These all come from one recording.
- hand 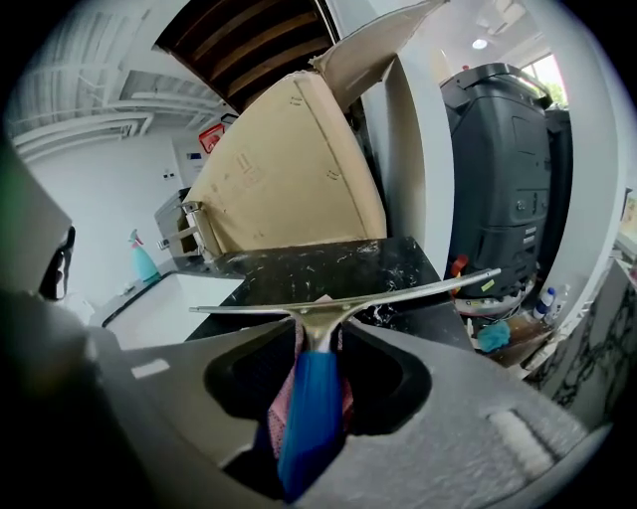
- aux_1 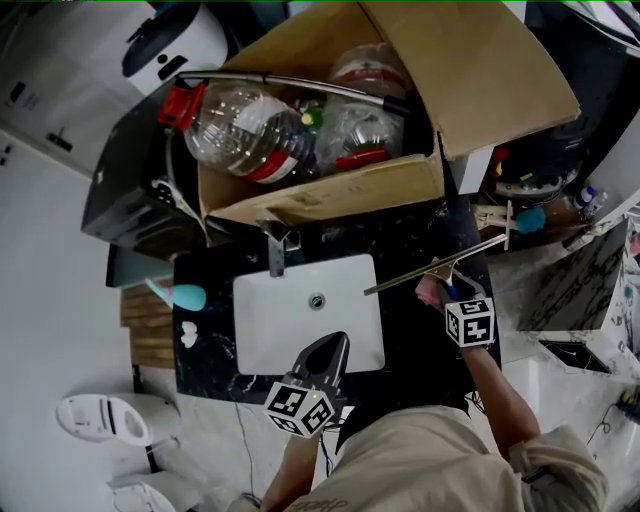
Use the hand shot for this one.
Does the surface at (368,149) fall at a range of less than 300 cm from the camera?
Yep
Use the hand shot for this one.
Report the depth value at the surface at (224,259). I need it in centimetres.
Looks like 36.2 cm.
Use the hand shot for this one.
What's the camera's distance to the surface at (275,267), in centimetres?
About 25.7 cm.
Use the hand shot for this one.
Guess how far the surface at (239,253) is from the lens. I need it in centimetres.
Approximately 38.2 cm.
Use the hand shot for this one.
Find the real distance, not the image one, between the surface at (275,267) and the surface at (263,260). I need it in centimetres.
Straight line: 5.4 cm.
